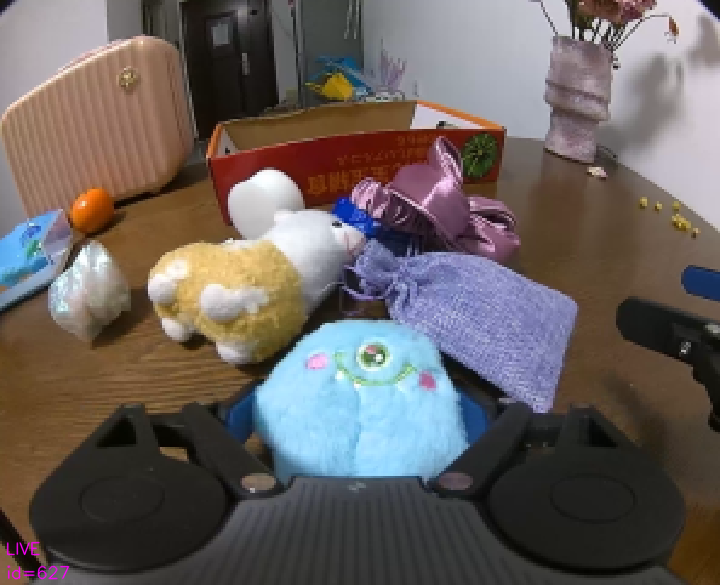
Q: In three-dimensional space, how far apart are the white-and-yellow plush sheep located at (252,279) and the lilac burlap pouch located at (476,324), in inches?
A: 4.0in
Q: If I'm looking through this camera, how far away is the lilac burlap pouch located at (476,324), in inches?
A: 5.7in
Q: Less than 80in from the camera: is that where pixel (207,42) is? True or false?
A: false
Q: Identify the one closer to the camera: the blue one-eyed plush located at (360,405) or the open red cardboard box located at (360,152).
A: the blue one-eyed plush
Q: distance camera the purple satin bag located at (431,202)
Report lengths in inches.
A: 6.5in
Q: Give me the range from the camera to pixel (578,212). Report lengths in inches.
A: 12.6in
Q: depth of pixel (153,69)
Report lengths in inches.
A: 11.2in
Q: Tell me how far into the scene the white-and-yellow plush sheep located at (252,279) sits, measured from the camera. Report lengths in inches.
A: 5.8in
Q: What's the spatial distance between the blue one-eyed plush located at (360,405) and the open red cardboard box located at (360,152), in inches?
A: 10.0in
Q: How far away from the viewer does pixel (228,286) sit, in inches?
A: 5.6in
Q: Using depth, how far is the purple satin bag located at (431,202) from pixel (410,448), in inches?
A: 4.7in
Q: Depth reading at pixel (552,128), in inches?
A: 19.6in
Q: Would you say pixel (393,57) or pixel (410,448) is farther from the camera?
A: pixel (393,57)
